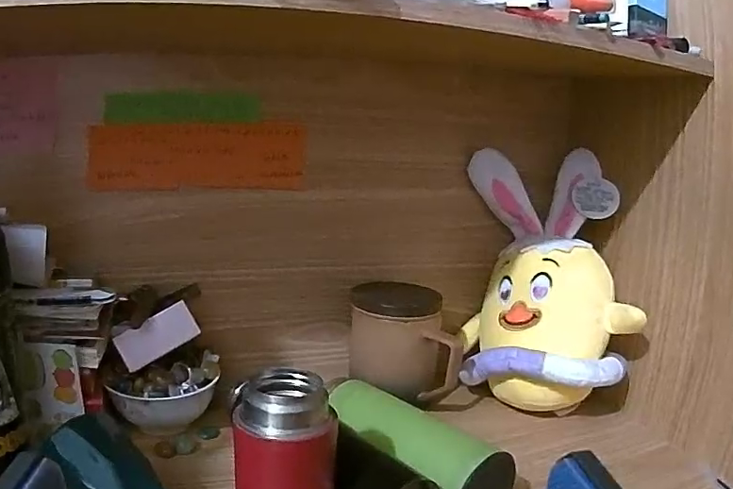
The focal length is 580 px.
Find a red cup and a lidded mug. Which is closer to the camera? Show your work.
Red cup: pixel (286, 485), depth ~ 31.6 cm
Lidded mug: pixel (395, 337), depth ~ 53.1 cm
Depths: 31.6 < 53.1
Answer: red cup
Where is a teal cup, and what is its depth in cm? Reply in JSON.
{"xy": [117, 483], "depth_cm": 33.9}
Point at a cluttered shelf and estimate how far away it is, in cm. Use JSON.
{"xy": [211, 8], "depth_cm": 31.1}
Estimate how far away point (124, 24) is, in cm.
35.2
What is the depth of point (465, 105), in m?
0.586
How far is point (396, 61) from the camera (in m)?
0.543
